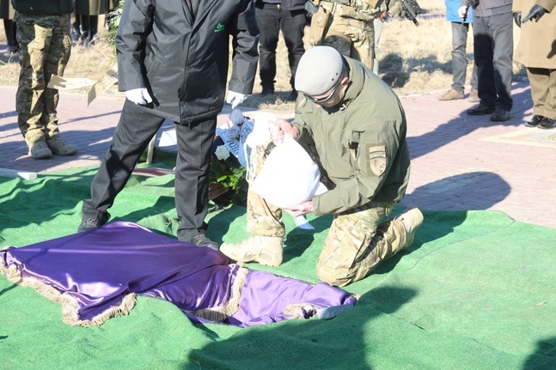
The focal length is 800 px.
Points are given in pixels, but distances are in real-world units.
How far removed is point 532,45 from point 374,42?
221cm

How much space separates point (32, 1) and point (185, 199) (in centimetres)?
279

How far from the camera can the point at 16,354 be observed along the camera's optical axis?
3481 millimetres

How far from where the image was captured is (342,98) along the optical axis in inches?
168

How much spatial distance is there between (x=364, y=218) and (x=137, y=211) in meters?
1.93

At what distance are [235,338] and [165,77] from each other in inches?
71.8

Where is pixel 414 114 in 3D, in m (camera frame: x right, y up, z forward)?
(1.65, 0.85, 9.69)

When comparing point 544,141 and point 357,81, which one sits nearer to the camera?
point 357,81

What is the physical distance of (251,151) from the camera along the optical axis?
15.9ft

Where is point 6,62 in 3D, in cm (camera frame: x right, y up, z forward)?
(-459, 208, 1353)

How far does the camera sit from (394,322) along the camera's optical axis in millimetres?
3709

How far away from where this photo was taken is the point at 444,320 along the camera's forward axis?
3.88 meters

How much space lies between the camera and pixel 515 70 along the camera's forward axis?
1284 centimetres

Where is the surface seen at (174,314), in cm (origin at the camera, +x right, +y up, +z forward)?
(-48, -61, 377)

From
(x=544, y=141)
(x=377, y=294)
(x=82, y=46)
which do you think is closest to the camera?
(x=377, y=294)

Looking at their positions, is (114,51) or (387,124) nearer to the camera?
(387,124)

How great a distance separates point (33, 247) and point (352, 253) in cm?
177

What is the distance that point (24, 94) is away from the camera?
7078 mm

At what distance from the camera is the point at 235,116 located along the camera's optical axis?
17.0 ft

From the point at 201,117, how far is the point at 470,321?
2.01m

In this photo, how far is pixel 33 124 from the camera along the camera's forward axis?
23.7ft

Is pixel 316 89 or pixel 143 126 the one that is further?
pixel 143 126

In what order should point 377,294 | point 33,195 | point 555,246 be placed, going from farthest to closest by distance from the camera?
point 33,195
point 555,246
point 377,294
